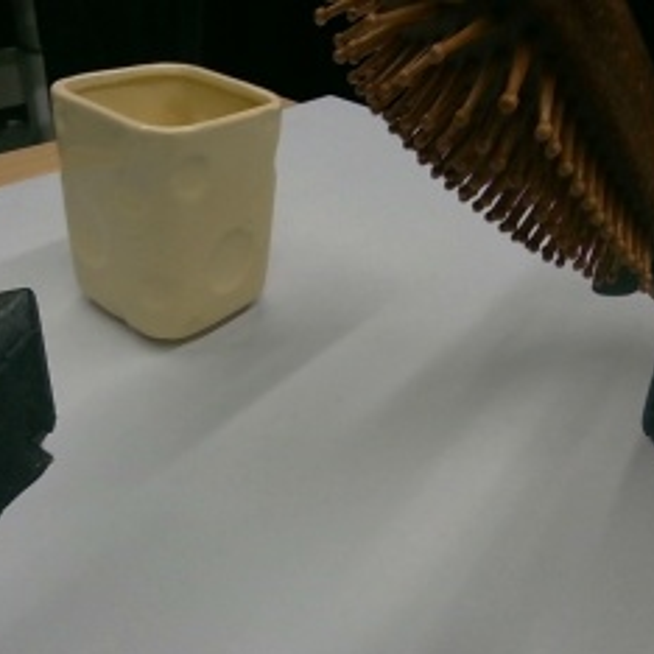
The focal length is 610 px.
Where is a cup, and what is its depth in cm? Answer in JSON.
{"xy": [183, 171], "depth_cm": 24.4}
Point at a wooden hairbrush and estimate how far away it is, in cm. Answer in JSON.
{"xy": [585, 199], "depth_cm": 15.4}
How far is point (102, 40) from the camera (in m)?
2.243
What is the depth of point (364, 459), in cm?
25.8
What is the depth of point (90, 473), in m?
0.237
